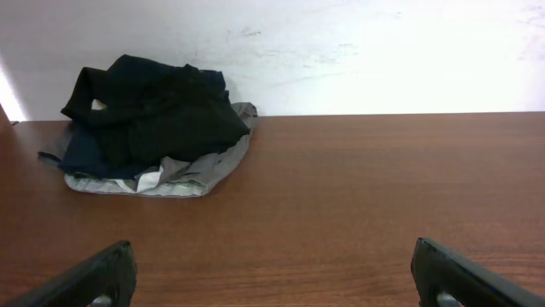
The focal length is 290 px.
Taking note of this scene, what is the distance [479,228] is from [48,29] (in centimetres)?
77.6

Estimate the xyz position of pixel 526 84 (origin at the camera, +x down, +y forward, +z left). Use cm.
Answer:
(-14.6, 59.0, -53.5)

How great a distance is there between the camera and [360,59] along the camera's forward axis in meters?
0.566

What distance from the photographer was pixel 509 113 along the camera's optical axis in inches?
24.23

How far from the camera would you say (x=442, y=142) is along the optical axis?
509 mm

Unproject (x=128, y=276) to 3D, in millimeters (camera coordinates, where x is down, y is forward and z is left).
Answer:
(39, 91, 46)

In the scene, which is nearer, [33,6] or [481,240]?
[481,240]

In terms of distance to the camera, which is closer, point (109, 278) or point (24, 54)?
point (109, 278)

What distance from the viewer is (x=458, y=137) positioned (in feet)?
1.732

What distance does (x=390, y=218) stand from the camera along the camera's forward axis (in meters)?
0.349

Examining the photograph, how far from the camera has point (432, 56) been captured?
56.3cm

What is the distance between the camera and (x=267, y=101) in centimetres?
61.0

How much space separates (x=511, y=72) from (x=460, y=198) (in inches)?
15.23

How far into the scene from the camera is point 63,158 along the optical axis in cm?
39.9

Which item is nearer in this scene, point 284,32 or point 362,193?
point 362,193

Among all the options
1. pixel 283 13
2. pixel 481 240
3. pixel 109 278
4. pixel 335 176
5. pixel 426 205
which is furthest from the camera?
pixel 283 13

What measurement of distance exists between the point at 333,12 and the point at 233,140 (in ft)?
1.009

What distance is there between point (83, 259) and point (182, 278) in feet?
0.375

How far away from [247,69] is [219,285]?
0.424 meters

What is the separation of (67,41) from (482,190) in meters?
0.759

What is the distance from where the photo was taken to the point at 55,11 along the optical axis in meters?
0.530

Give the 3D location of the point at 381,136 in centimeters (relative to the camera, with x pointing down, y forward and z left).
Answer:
(-3.2, 53.4, -20.4)

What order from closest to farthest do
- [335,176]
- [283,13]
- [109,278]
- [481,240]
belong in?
1. [109,278]
2. [481,240]
3. [335,176]
4. [283,13]
